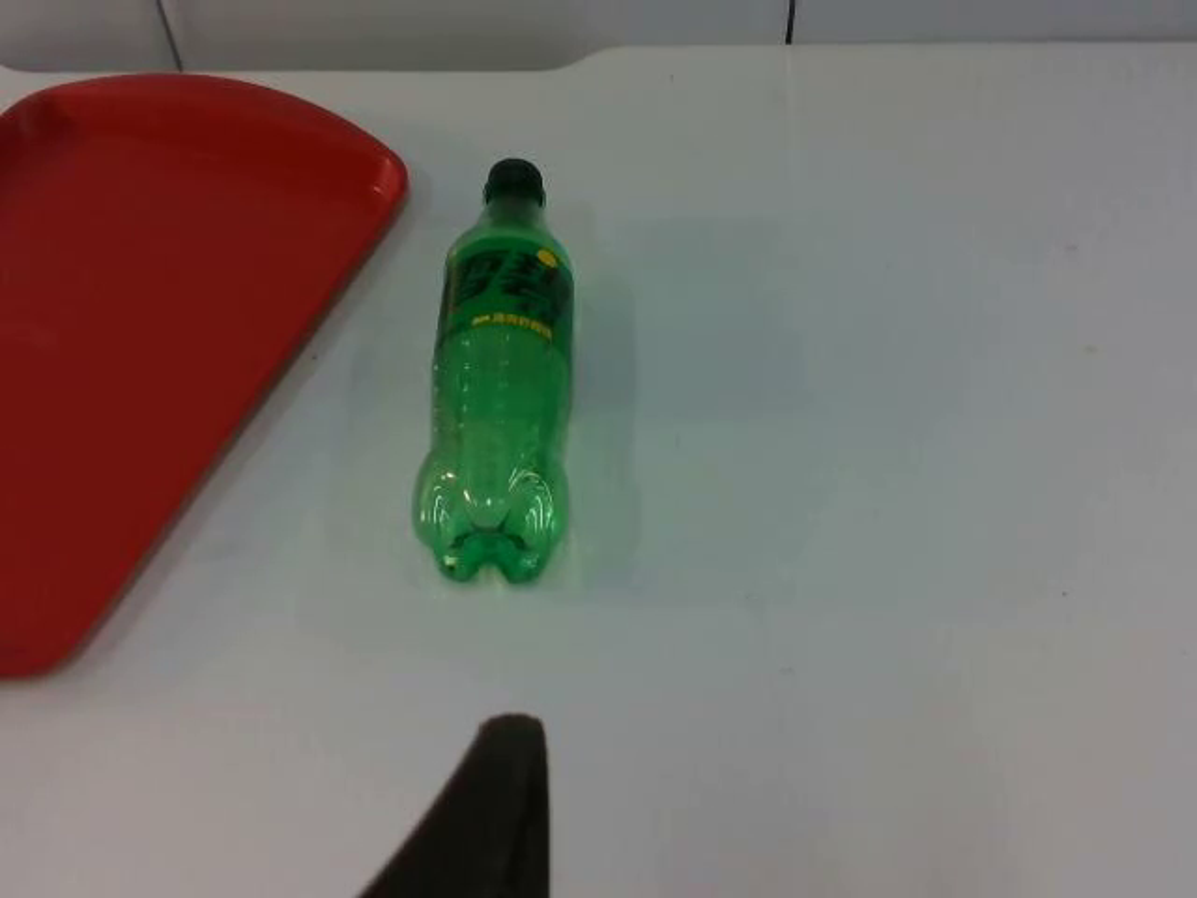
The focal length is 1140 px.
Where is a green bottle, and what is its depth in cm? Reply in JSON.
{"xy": [492, 500], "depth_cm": 44.0}
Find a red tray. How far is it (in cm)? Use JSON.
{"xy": [189, 216], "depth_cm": 62.7}
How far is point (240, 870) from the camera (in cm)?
39.6
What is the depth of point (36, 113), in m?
0.675
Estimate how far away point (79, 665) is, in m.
0.450
